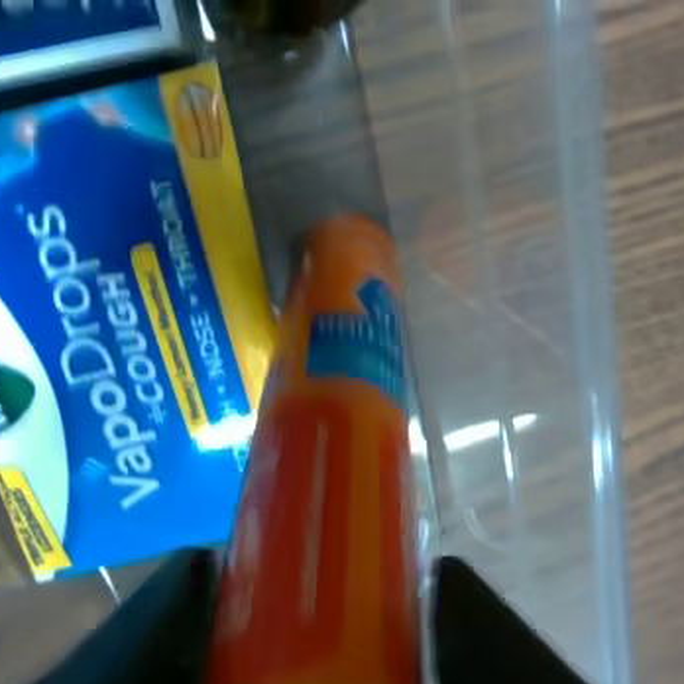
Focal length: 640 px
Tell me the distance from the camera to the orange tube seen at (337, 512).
3.3in
